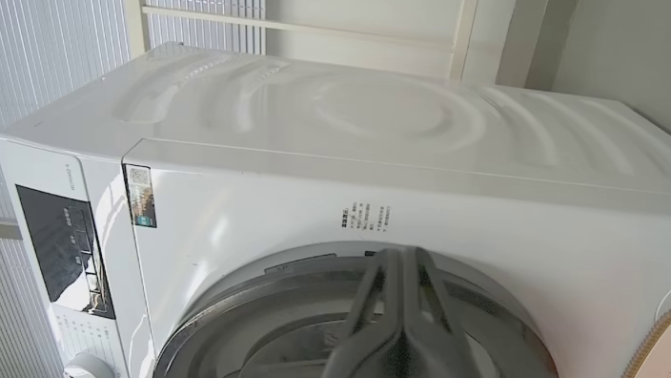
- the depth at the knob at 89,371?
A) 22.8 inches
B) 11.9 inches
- A
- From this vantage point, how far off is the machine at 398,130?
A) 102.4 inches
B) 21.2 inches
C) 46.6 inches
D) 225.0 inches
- B
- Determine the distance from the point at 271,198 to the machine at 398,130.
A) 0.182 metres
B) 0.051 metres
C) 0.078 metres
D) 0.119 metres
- A
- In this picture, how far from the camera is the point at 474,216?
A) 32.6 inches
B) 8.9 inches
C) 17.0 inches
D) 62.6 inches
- C
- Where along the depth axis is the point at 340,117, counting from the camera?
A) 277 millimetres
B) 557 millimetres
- B
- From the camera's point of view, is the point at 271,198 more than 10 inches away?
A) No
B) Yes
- B
